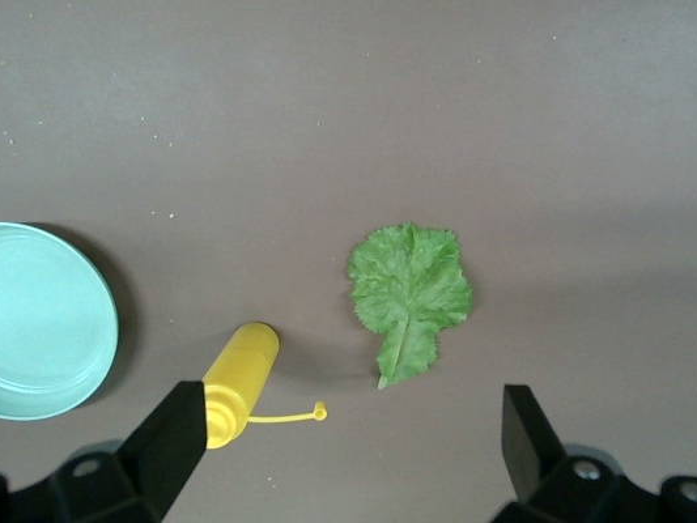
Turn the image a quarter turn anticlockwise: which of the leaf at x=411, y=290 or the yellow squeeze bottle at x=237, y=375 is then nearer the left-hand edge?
The leaf
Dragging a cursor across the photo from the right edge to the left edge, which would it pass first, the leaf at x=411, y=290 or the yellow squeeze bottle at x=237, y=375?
The leaf
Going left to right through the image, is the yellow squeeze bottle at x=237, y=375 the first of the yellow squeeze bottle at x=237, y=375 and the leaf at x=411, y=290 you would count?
Yes
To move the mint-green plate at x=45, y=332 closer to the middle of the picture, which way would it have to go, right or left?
Right
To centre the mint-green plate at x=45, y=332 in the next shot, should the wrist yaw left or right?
Left
